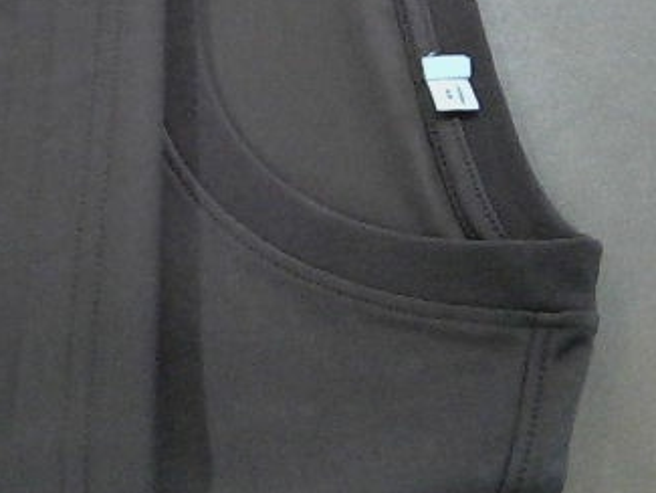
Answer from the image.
Give me the depth of the surface at 120,354. [millimetres] No need to be exact. Reply in plain English. 231 mm or so.
So how far is the surface at 626,213 from the surface at 531,265 in millimetres? No need to be exact. Reply in plain English. Roughly 32 mm.
Find the difference in distance from the camera, the surface at 550,114 versus the surface at 638,439. [millimetres] No need to be exact. Reply in plain English. 35 mm.
In this picture, how far from the camera is the surface at 531,265 in millimetres? No need to be exact. Reply in plain English. Maybe 242 mm.
i need the depth for the surface at 313,201
[millimetres] No need to be exact. Reply in plain English. 249 mm.
Could you estimate how far the surface at 208,336 is from the camera in millimetres? No need to be exact. Reply in plain English. The surface at 208,336 sits about 234 mm away.
How far back from the lens is the surface at 626,213 in millimetres? No need to be exact. Reply in plain English. I'd say 252 mm.
